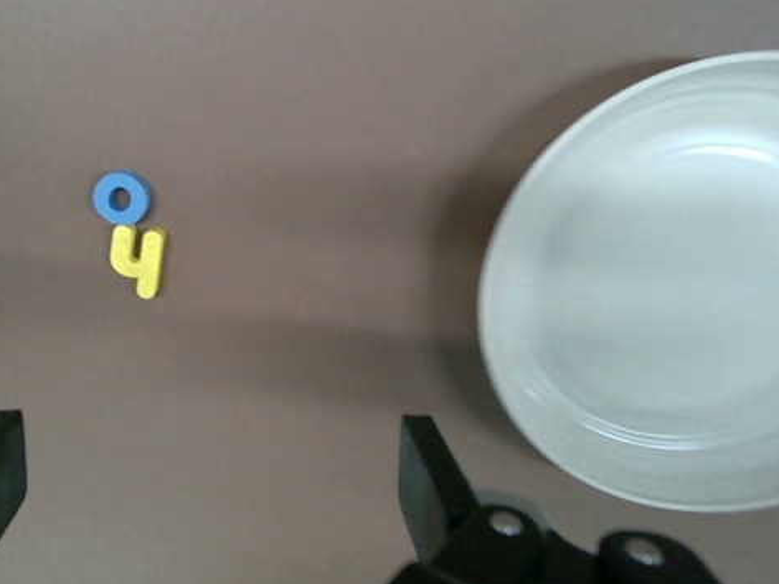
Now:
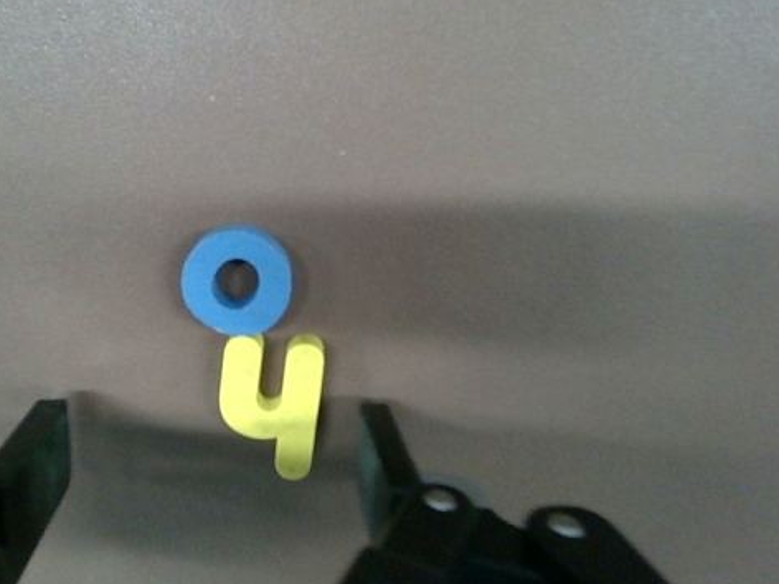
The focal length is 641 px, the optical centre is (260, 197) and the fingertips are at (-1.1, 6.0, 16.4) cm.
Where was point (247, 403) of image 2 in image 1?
[123, 259]
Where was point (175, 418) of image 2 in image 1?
[86, 261]
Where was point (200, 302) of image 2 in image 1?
[102, 208]
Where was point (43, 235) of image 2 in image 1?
[25, 168]
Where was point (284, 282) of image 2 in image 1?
[144, 201]
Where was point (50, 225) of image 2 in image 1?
[29, 163]
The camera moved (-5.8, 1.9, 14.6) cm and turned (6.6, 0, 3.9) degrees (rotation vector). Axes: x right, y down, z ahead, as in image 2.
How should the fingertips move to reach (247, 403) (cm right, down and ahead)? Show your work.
Match in image 1: (123, 259)
Lens distortion: small
Without the rotation = (123, 259) rotated by (-6.6, 0, -3.9) degrees = (128, 344)
Shift in x = 128 − 247 = -119 px
Pixels from centre = 128 − 260 = -132 px
Depth = (focal length × move right − pixels from centre × move ahead) ÷ shift = (641 × (-5.8) − (-132) × 14.6) ÷ (-119) = (-3717.8 − (-1927.2)) ÷ (-119) = -1790.6 ÷ (-119) = 15.0 cm
Right of the camera = (x − centre x) × depth ÷ focal length = (247 − 260) × 15.0 ÷ 641 = -0.3 cm
Down from the camera = (y − centre y) × depth ÷ focal length = (403 − 197) × 15.0 ÷ 641 = 4.8 cm
Offset = (right, down, depth) − fingertips = (-0.3, 4.8, 15.0) − (-1.1, 6.0, 16.4) = (0.8, -1.2, -1.4) cm
Between the fingers? maybe
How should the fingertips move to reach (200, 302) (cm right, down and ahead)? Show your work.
Match in image 1: (102, 208)
Lens distortion: small
Without the rotation = (102, 208) rotated by (-6.6, 0, -3.9) degrees = (104, 293)
Shift in x = 104 − 200 = -96 px
Pixels from centre = 104 − 260 = -156 px
Depth = (focal length × move right − pixels from centre × move ahead) ÷ shift = (641 × (-5.8) − (-156) × 14.6) ÷ (-96) = (-3717.8 − (-2277.6)) ÷ (-96) = -1440.2 ÷ (-96) = 15.0 cm
Right of the camera = (x − centre x) × depth ÷ focal length = (200 − 260) × 15.0 ÷ 641 = -1.4 cm
Down from the camera = (y − centre y) × depth ÷ focal length = (302 − 197) × 15.0 ÷ 641 = 2.5 cm
Offset = (right, down, depth) − fingertips = (-1.4, 2.5, 15.0) − (-1.1, 6.0, 16.4) = (-0.3, -3.5, -1.4) cm
Between the fingers? no
